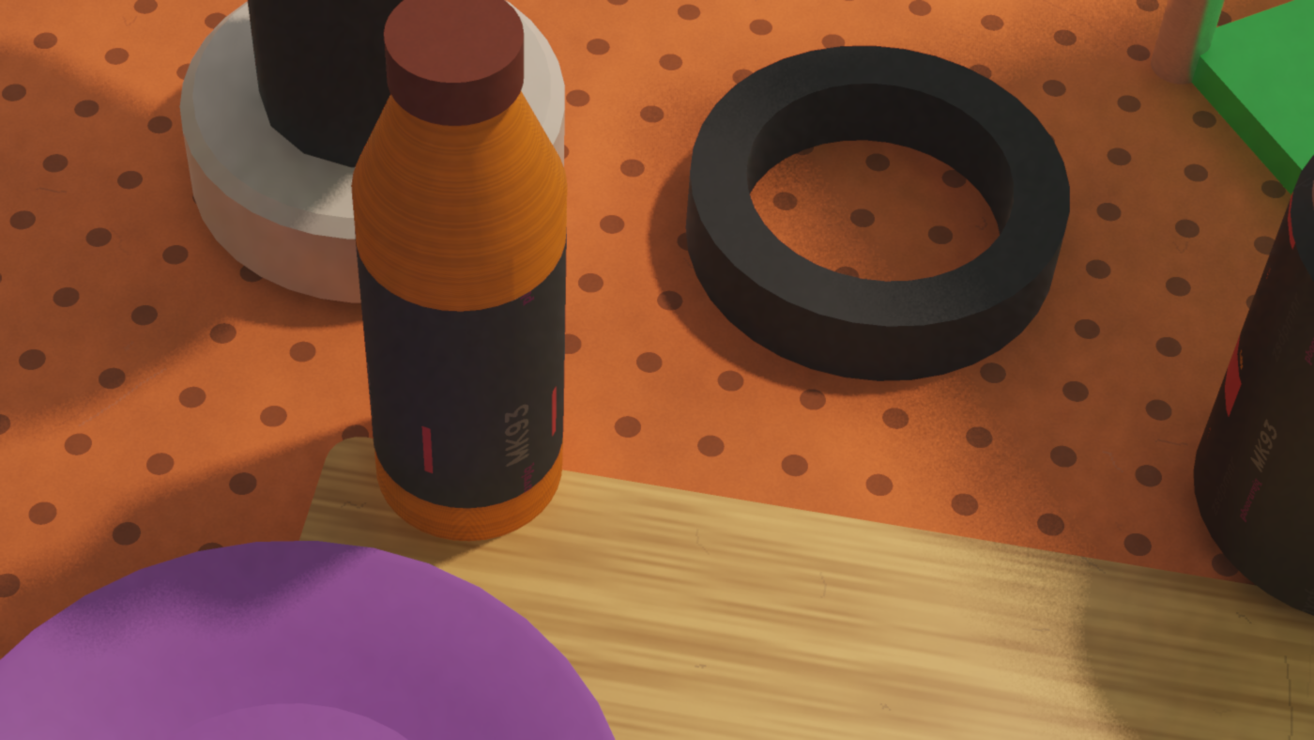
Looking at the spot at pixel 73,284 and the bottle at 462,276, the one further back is the spot at pixel 73,284.
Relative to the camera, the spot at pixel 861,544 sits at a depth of 24.5in.
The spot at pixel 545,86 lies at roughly 26.5in from the camera.
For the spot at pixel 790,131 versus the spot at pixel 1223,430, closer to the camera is the spot at pixel 1223,430.
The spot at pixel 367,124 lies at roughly 25.1in from the camera.
